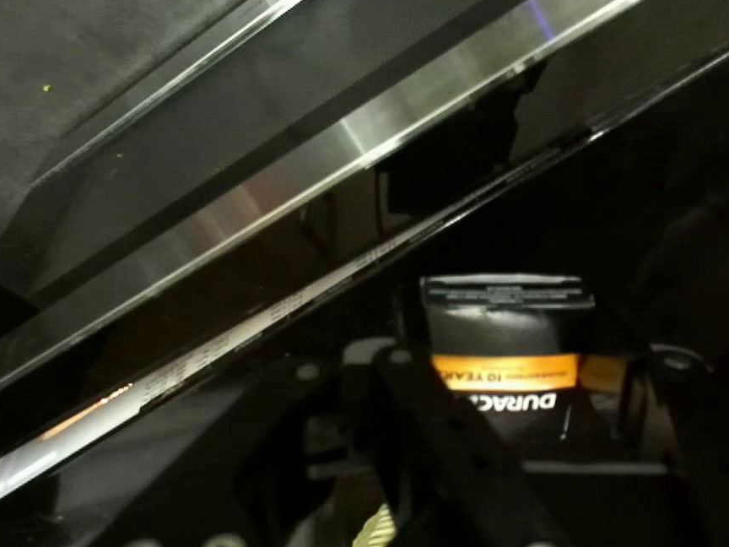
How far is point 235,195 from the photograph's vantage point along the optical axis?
21.6 centimetres

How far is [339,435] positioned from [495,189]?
4.19 inches

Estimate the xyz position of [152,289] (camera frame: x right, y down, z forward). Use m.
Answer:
(-0.072, 0.005, 0.215)

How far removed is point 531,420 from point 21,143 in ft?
1.667

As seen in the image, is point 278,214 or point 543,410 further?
point 278,214

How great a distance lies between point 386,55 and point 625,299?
0.429 feet

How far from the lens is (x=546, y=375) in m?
0.155

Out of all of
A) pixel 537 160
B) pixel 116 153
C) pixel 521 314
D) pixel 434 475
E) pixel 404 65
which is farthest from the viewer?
pixel 116 153

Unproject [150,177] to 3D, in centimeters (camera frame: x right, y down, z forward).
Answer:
(-10.5, -4.7, 31.0)

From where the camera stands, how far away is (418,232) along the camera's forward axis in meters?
0.203

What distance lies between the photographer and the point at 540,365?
15.4cm

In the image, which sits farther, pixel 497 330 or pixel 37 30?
pixel 37 30

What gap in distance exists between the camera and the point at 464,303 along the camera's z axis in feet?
0.501

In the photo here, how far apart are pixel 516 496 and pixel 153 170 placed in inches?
11.07

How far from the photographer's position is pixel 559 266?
0.216m

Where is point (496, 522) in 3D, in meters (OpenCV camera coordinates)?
(0.016, 0.030, 0.074)

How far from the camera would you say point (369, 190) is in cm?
19.2

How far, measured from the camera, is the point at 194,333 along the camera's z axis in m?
0.230

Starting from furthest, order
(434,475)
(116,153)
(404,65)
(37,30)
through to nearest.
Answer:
1. (37,30)
2. (116,153)
3. (404,65)
4. (434,475)

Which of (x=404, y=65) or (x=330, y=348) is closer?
(x=404, y=65)

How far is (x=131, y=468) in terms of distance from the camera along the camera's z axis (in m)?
0.283

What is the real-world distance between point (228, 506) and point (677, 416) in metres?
0.071
